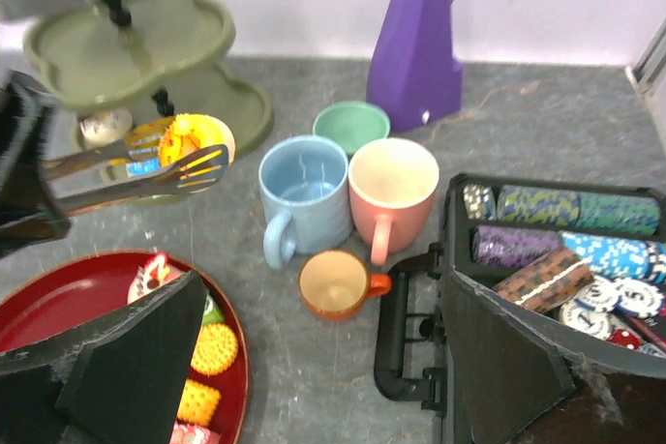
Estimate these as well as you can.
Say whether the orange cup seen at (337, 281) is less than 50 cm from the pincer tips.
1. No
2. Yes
2
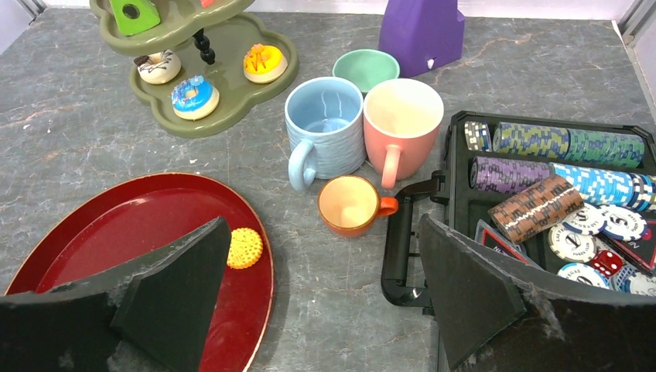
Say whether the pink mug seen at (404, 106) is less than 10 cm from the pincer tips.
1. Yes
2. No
2
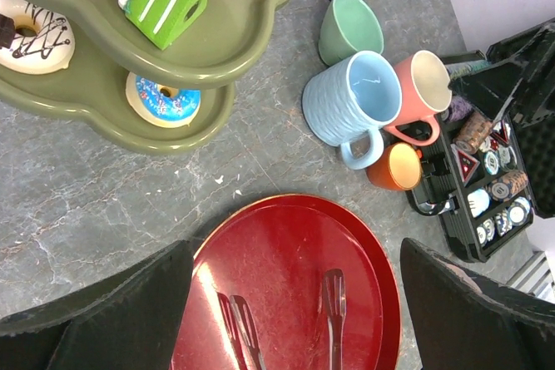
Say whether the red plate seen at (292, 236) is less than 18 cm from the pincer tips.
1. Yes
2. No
2
